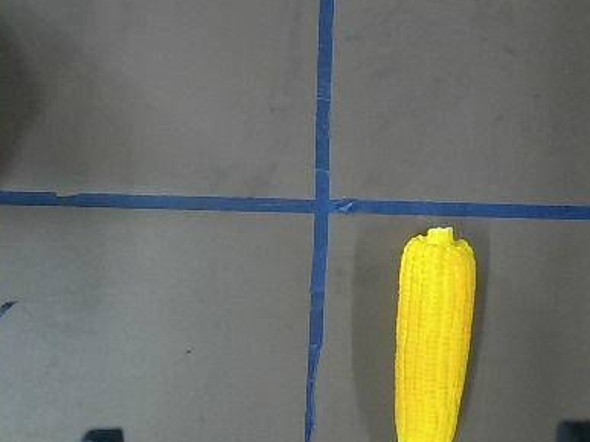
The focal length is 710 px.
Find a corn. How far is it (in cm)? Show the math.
Pixel: (438, 269)
Edge pixels: (396, 358), (467, 362)
Span in pixels = sqrt((467 - 396)^2 + (362 - 358)^2) = 71 px
Physical span ≈ 4.8 cm
Depth = focal length * physical span / span in pixels = 710 * 4.8 / 71 = 48.0 cm
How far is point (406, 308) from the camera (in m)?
0.476
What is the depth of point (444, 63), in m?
0.497
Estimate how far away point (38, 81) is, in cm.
49.7
